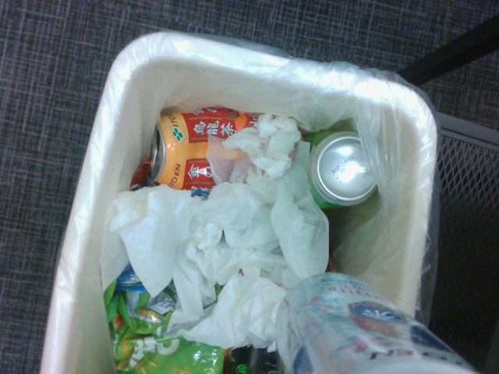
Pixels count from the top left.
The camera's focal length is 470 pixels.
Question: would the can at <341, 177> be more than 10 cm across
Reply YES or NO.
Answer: NO

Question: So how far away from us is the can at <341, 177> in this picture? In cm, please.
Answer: Looking through the camera, the can at <341, 177> is about 34.5 cm away.

